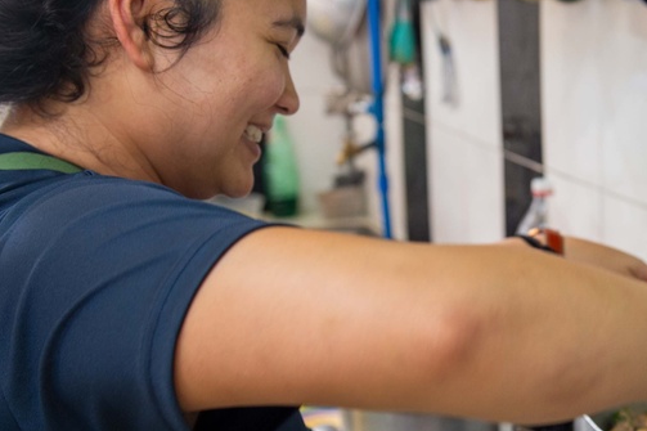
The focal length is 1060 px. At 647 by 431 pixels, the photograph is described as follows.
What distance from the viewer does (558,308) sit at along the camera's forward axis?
57 centimetres

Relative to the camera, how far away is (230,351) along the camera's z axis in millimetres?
551

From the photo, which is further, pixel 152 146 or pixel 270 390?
pixel 152 146

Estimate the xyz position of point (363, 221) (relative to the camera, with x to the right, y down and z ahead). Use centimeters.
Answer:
(13, 2, 354)

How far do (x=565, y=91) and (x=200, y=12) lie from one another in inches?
53.5

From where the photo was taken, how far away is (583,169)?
6.36 feet

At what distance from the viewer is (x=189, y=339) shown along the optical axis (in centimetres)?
55

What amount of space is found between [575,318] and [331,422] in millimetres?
1646

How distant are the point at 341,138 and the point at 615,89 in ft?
6.18

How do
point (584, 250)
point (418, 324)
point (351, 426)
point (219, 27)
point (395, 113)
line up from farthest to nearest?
1. point (395, 113)
2. point (351, 426)
3. point (584, 250)
4. point (219, 27)
5. point (418, 324)

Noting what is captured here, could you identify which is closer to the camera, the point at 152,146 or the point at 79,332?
the point at 79,332

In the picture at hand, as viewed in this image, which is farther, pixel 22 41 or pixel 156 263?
pixel 22 41

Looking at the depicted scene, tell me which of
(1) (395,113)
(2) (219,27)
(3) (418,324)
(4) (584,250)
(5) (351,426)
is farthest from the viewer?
(1) (395,113)

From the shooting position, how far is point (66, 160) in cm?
77

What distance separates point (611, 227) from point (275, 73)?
1212 millimetres

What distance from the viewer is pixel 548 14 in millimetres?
2000

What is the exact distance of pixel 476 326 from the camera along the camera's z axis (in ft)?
1.80

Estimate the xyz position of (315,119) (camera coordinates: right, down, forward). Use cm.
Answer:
(-2, -33, 360)

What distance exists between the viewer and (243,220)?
581mm

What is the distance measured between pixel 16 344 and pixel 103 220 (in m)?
0.09

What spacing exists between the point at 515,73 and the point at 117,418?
69.3 inches

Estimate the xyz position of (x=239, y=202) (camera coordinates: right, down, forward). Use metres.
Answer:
(-0.27, -0.04, 3.53)

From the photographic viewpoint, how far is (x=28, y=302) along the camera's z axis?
0.61 metres
